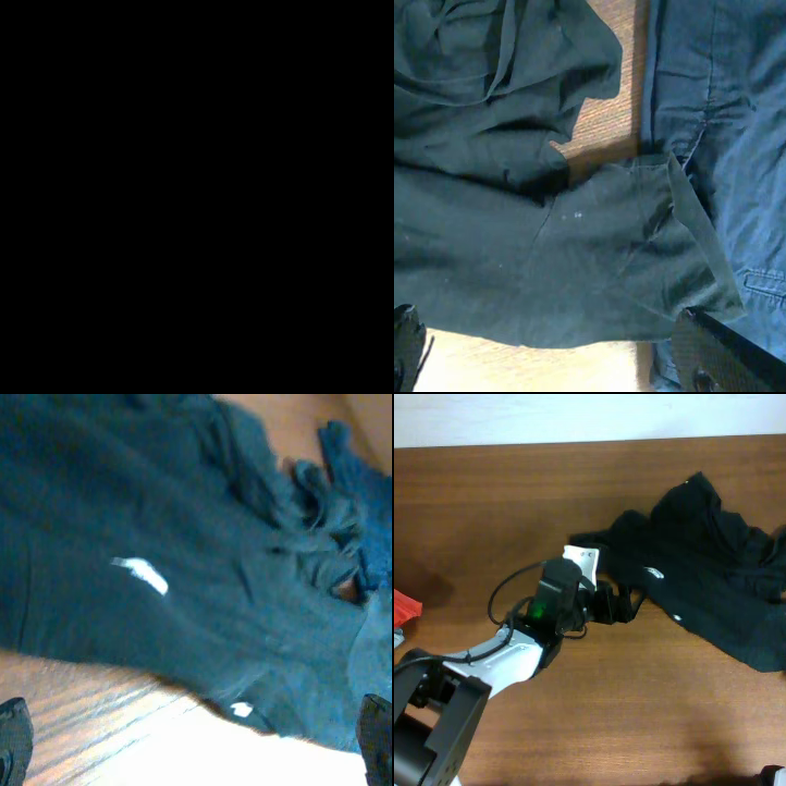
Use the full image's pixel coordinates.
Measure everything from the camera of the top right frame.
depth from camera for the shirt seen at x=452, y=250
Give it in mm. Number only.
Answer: 285
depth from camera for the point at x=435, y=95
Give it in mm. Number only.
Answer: 255
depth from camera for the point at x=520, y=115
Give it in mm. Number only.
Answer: 268
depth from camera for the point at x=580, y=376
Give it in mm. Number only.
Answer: 305
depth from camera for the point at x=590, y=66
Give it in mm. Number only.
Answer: 255
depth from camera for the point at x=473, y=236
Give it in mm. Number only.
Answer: 285
